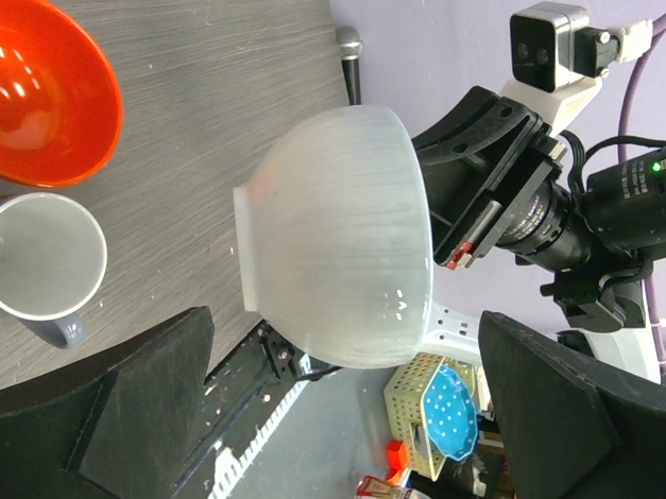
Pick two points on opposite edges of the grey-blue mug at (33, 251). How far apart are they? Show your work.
Real size ≈ 6.7 cm
Edges: (12, 316), (52, 194)
Apparent size = √((52 - 12)² + (316 - 194)²) = 128 px
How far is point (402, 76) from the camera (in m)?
0.732
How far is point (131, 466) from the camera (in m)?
0.093
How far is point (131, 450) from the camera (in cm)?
9.3
